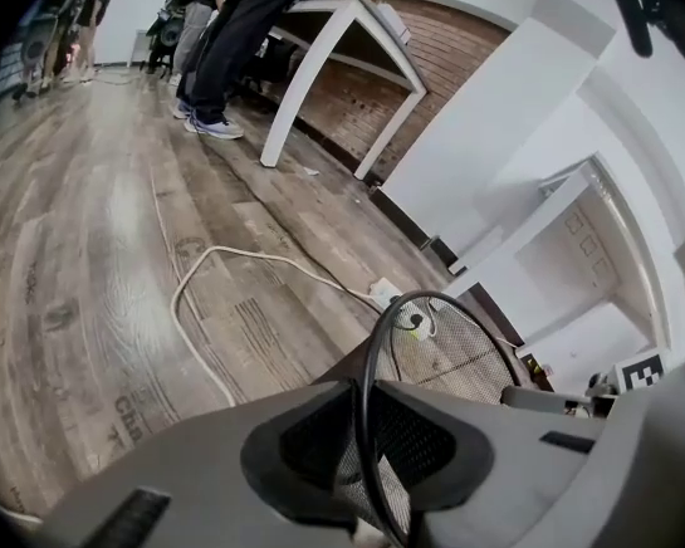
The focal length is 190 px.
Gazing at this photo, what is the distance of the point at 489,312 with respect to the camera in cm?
99.2

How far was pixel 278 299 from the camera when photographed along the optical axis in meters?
0.400

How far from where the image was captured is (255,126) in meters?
1.096

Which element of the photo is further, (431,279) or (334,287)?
(431,279)

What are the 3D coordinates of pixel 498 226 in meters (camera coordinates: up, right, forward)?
(0.279, 0.870, 0.856)

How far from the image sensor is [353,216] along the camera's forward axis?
0.845 meters

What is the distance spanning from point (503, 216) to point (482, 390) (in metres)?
0.904

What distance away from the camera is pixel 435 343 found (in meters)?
0.562

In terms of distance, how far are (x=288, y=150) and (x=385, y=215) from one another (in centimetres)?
70.9

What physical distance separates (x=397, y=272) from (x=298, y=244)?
397 millimetres

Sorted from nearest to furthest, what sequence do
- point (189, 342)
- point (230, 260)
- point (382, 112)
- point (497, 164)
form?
point (189, 342) < point (230, 260) < point (497, 164) < point (382, 112)

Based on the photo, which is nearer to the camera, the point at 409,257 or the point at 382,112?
the point at 409,257

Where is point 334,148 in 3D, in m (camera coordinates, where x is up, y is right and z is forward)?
(1.004, -0.075, 1.382)

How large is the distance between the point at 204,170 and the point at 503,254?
3.407ft

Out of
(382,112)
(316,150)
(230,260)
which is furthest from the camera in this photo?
(316,150)

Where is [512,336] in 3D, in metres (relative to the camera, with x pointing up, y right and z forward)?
(-0.401, 1.098, 0.921)

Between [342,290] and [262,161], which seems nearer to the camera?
[342,290]

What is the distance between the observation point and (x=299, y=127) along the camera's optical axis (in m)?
1.526

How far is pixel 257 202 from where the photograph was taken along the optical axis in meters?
0.575

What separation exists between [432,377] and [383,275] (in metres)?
0.369

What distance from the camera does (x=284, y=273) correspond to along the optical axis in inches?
17.86

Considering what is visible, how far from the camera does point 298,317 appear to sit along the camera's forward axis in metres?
0.396

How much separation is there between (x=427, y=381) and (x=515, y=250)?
486 millimetres
